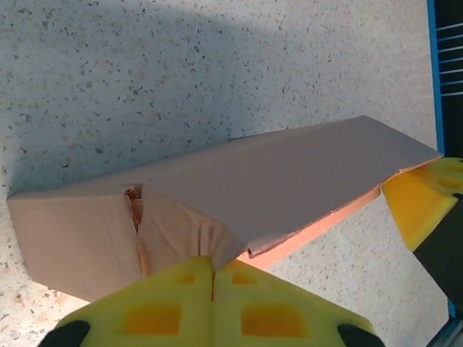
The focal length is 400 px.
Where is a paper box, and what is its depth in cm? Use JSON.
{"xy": [251, 198], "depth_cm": 11.0}
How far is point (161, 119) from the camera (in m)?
0.240
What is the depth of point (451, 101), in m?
0.639
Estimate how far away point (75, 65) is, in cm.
20.4
